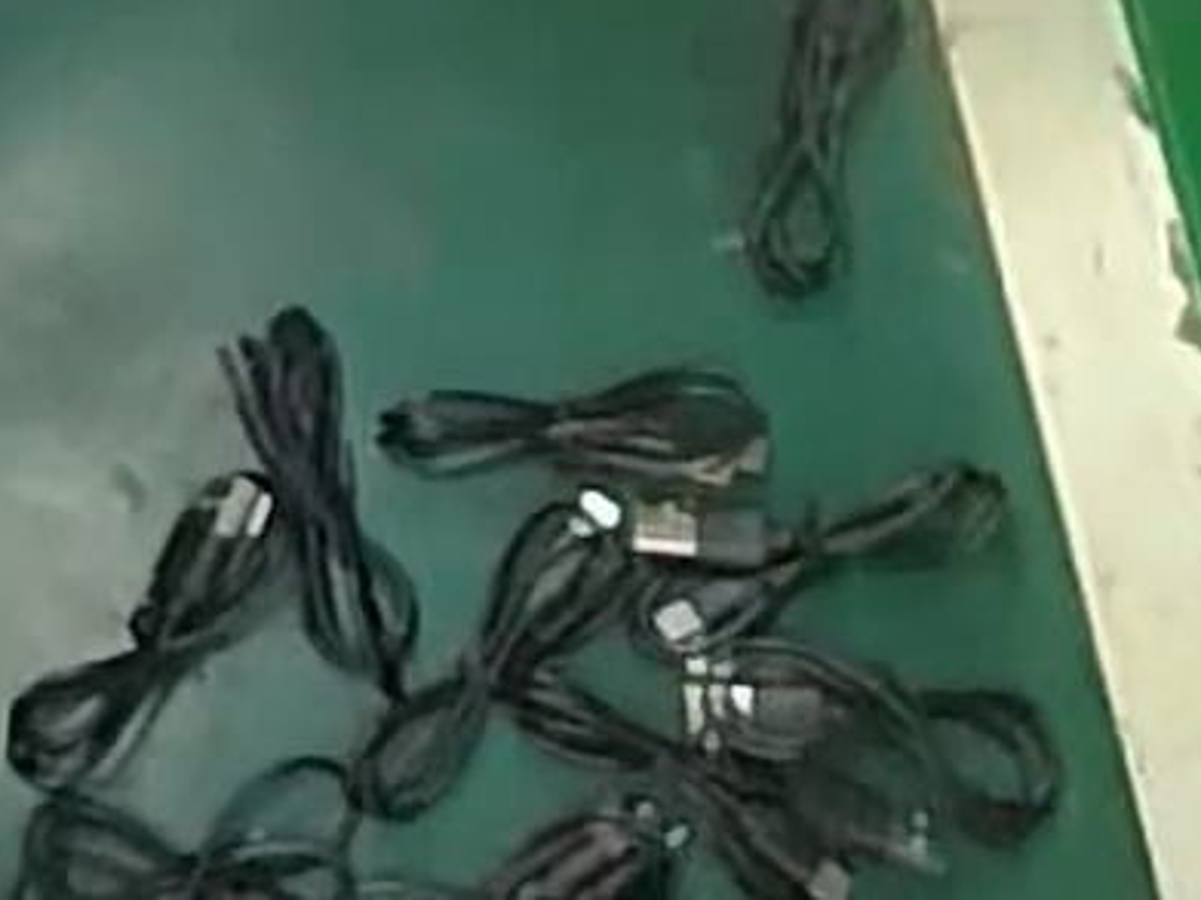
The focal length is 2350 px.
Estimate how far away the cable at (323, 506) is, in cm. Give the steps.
Edges: (269, 317), (392, 698)
Real size: about 8.1 cm
Apparent size = sqrt((392 - 269)^2 + (698 - 317)^2) = 400 px
Distance = focal length * real size / apparent size = 2350 * 8.1 / 400 = 47.6 cm
